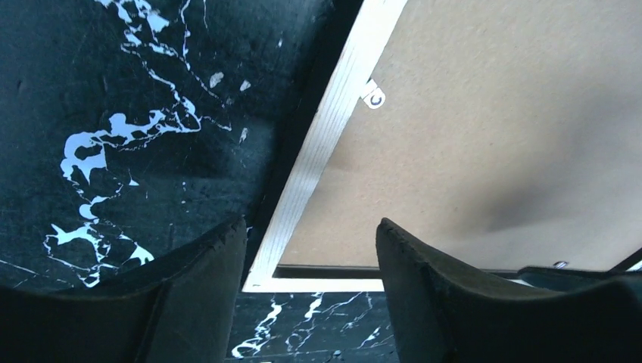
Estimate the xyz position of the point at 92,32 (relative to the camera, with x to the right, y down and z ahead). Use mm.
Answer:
(-76, -52, 110)

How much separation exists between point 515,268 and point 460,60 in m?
0.239

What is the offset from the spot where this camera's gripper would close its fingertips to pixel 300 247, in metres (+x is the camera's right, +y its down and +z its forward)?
(-0.007, 0.020, 0.048)

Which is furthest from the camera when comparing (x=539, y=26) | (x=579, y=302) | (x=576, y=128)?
(x=576, y=128)

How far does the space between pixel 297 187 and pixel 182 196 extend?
60 millimetres

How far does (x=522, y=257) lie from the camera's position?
0.944 feet

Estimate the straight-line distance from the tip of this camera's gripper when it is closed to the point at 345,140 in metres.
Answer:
0.042

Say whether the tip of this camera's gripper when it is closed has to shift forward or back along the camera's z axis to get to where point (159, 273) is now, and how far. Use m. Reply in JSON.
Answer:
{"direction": "back", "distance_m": 0.067}

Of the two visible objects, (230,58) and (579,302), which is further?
(230,58)

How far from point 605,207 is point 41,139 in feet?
1.232

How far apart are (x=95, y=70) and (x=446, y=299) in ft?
0.445

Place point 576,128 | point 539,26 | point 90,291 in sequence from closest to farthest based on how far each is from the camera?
point 90,291, point 539,26, point 576,128

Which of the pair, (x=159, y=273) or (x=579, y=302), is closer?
(x=579, y=302)

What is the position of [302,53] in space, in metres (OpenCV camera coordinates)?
(-0.005, -0.053, 0.133)

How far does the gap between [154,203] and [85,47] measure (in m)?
0.076

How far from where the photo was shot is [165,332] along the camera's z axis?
0.071 meters

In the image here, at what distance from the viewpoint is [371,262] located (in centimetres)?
22.8

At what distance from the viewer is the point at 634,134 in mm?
208

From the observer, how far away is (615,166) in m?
0.228

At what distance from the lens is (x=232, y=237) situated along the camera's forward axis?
127mm

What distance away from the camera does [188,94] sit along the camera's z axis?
0.433 feet

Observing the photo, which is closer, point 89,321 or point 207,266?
point 89,321

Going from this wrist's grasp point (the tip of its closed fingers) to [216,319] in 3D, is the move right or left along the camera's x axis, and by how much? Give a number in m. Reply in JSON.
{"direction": "left", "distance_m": 0.030}

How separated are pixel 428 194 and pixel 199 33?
0.147 metres

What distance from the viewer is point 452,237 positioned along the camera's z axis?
234 millimetres

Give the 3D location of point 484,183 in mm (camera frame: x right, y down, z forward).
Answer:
(105, -1, 201)

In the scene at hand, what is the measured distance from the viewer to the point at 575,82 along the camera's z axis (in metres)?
0.165
